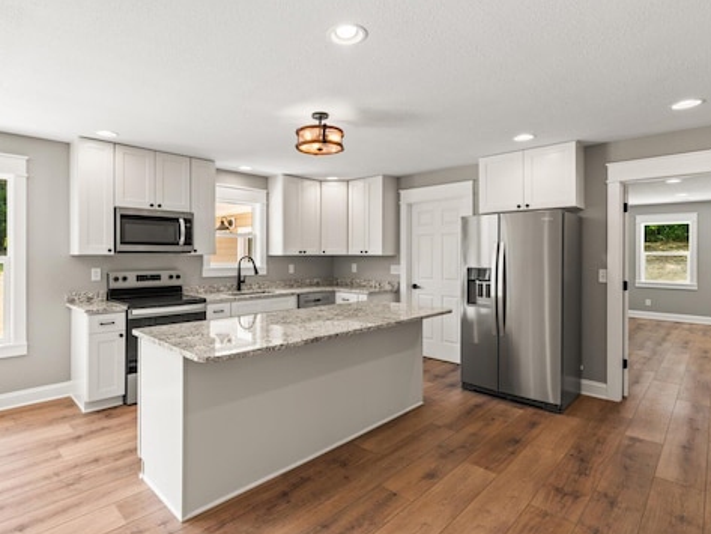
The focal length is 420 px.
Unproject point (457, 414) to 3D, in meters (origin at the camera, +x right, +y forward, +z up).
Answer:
(0.84, 3.64, -1.24)

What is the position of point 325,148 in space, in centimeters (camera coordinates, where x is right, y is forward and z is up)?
(-20, 268, 77)

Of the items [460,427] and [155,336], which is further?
[460,427]

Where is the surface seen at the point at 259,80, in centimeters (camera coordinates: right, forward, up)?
(-58, 244, 112)

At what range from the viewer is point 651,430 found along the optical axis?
3.43 metres

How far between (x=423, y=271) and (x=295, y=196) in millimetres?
1932

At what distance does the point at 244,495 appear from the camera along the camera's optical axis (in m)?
2.32

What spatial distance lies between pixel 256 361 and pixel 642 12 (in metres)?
2.48

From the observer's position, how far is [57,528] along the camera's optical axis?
1.99 meters

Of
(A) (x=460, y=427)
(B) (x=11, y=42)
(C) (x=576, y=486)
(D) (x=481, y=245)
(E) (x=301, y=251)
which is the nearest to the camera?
(B) (x=11, y=42)

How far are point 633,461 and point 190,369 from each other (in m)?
2.89

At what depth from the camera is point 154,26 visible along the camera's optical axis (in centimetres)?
182

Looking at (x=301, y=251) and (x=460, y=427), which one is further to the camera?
(x=301, y=251)

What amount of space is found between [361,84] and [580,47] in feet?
3.79

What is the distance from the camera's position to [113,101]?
2719 millimetres

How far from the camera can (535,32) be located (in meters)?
2.01

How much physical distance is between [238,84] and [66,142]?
233cm

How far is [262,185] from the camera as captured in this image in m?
5.42

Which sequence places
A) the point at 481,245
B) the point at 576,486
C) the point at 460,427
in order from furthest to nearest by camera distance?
the point at 481,245, the point at 460,427, the point at 576,486

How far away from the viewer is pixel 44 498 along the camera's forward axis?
87.3 inches

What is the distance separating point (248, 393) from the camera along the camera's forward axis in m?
2.35

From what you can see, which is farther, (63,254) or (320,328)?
(63,254)

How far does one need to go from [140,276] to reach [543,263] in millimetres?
3895
